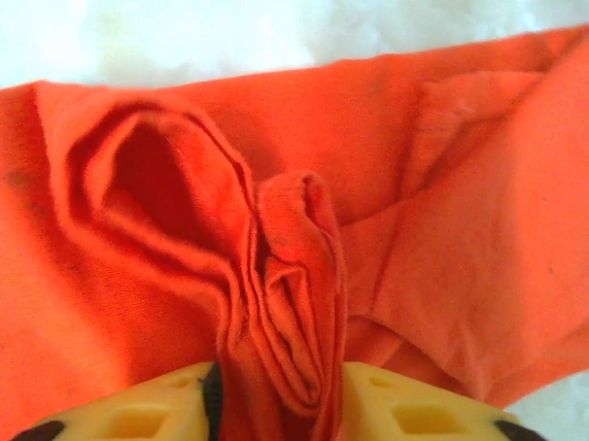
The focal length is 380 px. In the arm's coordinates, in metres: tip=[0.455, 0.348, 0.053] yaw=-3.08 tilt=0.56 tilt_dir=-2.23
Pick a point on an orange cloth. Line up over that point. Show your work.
Orange cloth: pixel (293, 291)
Where the gripper would land: (264, 365)
Gap right in the image: about 0.008 m
Gap up in the image: about 0.020 m
Image right, in the arm's axes = (cos(yaw), sin(yaw)) = (cos(-3.08), sin(-3.08)) = (-0.998, -0.062)
Image up, in the arm's axes = (-sin(yaw), cos(yaw)) = (0.062, -0.998)
Move = gap right * image right + gap up * image up = 0.008 * (-0.998, -0.062) + 0.020 * (0.062, -0.998) = (-0.007, -0.020) m
Target = tip + move = (0.455, 0.348) + (-0.007, -0.020) = (0.448, 0.328) m
Distance to move = sqrt((-0.007)^2 + (-0.020)^2) = 0.021 m
Lined up before the move (within 0.02 m)? 0.021 >= 0.02, so no
